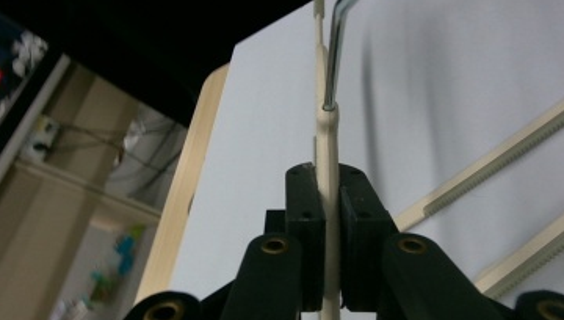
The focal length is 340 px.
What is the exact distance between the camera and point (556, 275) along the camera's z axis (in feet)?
0.535

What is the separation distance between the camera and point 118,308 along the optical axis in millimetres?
1597

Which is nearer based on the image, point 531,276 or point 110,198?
point 531,276

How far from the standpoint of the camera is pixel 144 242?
5.617ft

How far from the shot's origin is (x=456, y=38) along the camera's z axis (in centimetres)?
26.6

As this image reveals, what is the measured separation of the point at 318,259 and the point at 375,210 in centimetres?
1.8

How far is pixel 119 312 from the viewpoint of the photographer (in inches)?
61.89

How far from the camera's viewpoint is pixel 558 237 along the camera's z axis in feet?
0.554

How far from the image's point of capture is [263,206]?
1.055ft

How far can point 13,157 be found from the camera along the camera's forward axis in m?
1.287

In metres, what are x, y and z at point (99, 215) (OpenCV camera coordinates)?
(-0.915, 0.281, 1.730)

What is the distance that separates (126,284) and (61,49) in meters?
1.119

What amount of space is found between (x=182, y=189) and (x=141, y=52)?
0.907 meters

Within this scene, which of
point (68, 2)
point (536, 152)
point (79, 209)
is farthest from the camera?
point (79, 209)

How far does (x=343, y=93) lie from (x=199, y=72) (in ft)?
3.562

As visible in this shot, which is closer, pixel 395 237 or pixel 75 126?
pixel 395 237

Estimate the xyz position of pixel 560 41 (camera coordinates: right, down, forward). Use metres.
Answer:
(0.180, -0.077, 0.213)
